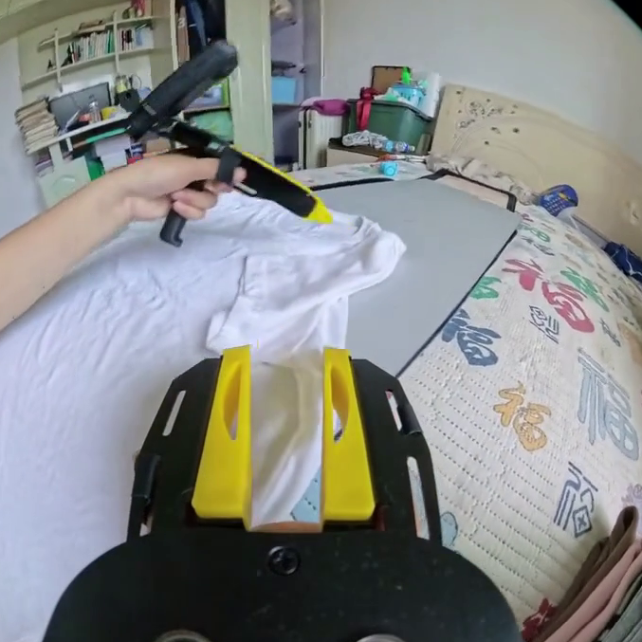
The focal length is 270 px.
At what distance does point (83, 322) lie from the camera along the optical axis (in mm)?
332

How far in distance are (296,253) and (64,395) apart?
45.9cm

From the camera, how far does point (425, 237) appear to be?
67.1 cm

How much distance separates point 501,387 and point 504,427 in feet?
0.21

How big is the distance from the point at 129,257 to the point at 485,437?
71.4cm

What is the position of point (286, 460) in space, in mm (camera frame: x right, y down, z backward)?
(-28, 124, -215)

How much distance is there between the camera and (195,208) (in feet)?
1.13

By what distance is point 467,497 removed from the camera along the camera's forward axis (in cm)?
20.9

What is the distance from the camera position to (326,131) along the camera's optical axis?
270.8 cm

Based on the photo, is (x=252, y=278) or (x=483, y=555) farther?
(x=252, y=278)

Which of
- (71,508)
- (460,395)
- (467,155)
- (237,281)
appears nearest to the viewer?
(71,508)

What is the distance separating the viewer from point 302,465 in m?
0.21

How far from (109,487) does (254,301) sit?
306 mm

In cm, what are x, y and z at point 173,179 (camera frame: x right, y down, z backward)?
(-19.0, -19.7, -29.9)

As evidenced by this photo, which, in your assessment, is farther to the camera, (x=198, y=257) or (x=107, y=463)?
(x=198, y=257)

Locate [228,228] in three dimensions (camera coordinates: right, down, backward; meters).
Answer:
(-0.218, -0.230, -0.603)

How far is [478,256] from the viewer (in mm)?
625

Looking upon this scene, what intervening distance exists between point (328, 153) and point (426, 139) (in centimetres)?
106.2

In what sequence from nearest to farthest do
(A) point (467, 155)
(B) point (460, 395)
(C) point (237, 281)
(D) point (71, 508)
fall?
(D) point (71, 508) → (B) point (460, 395) → (C) point (237, 281) → (A) point (467, 155)

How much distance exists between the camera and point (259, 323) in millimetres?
347

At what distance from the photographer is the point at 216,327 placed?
341mm

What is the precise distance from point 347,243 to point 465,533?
20.70 inches
